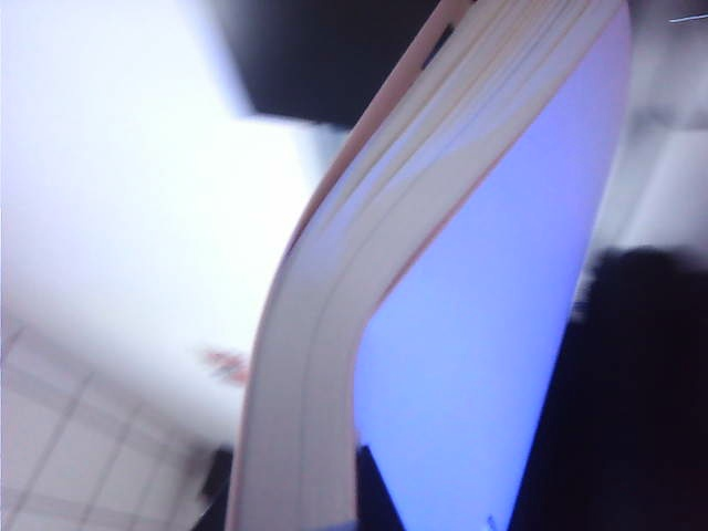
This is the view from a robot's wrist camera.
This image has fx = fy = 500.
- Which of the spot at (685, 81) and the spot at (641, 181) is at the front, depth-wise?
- The spot at (685, 81)
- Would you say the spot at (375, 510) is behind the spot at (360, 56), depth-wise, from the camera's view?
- No
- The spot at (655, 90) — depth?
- Approximately 448 mm
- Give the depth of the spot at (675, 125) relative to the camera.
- Approximately 425 mm
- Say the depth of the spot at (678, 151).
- Approximately 421 mm
